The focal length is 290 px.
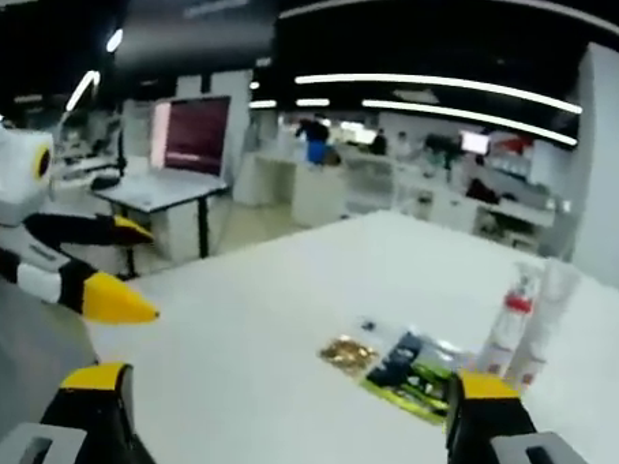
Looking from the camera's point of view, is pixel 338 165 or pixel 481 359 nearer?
pixel 481 359

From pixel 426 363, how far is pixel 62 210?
43.8 cm

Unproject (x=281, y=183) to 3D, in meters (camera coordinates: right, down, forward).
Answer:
(-0.358, -0.631, 3.728)

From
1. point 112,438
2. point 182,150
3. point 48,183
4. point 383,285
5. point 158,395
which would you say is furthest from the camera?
point 182,150

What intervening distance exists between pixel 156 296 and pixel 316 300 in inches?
10.83

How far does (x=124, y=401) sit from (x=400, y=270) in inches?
24.91

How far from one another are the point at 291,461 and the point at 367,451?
74 millimetres

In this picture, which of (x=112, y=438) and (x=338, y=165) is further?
(x=338, y=165)

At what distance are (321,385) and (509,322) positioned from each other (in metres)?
0.232

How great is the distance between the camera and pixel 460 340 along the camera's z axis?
397 millimetres

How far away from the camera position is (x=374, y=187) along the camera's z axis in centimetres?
207.8

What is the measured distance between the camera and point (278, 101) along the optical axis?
5009 millimetres

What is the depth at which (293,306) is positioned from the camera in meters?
0.463

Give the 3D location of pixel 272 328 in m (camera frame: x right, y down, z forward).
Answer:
(-0.053, 0.139, 0.400)

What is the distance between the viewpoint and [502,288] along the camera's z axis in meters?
0.588

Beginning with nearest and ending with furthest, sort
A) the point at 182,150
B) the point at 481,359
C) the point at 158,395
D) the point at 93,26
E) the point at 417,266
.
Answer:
the point at 158,395, the point at 481,359, the point at 417,266, the point at 182,150, the point at 93,26

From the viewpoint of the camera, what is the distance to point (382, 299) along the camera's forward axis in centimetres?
51.2

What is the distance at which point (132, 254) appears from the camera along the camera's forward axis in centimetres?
154.0

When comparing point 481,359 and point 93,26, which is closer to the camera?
point 481,359

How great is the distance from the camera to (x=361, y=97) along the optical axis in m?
4.762

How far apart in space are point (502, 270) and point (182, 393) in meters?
0.832

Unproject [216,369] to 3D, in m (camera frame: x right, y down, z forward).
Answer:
(-0.109, 0.164, 0.305)

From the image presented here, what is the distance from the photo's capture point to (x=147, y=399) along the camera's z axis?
23.6 cm
